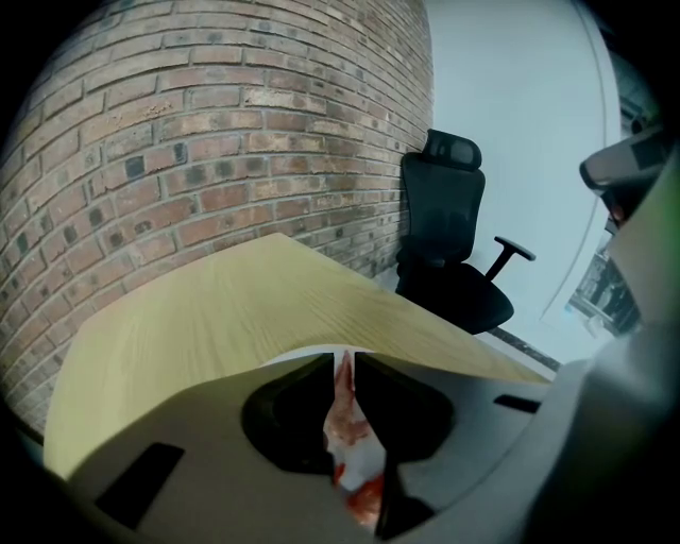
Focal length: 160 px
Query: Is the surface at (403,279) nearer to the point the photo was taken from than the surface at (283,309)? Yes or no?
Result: no
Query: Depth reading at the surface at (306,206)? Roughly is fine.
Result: 46 centimeters
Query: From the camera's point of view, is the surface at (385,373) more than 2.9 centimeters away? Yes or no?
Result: yes
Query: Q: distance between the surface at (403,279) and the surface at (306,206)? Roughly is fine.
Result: 51 centimeters
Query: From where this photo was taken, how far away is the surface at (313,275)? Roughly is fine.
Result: 24 centimeters
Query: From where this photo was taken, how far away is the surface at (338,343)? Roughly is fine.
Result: 14 centimeters
